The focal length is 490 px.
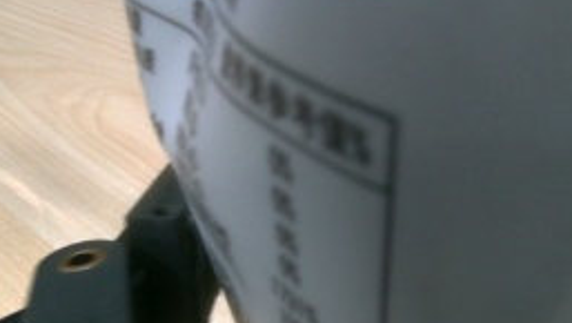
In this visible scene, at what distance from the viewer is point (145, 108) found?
250mm

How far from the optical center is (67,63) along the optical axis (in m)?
0.300

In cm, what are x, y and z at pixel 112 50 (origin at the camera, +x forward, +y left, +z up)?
(30.7, 10.7, 7.0)

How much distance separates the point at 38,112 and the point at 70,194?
0.253 ft

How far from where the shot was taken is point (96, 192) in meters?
0.205

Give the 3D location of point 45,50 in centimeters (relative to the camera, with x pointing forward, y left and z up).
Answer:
(31.8, 15.2, 7.2)

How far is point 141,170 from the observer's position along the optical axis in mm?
212

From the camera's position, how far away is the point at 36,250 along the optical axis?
7.27 inches

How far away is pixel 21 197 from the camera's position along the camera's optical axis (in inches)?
8.21

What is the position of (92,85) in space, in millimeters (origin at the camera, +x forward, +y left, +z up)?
(274, 106, 42)

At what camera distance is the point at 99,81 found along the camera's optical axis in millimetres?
277

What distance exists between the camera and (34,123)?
252 millimetres

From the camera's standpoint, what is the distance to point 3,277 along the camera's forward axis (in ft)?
0.581
